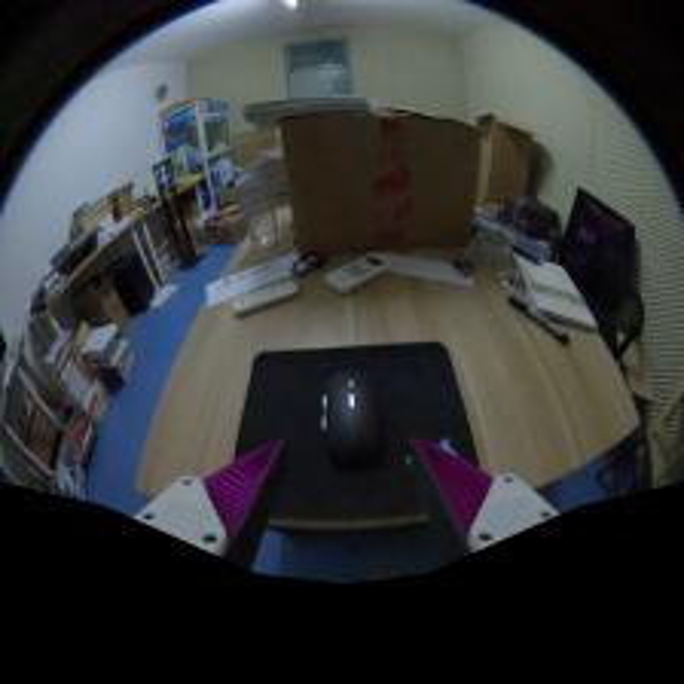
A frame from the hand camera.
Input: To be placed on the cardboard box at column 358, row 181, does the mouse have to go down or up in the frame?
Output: Up
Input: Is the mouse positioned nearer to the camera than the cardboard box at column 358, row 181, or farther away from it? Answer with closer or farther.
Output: Closer
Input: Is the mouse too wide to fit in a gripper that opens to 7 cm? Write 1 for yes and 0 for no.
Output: 0
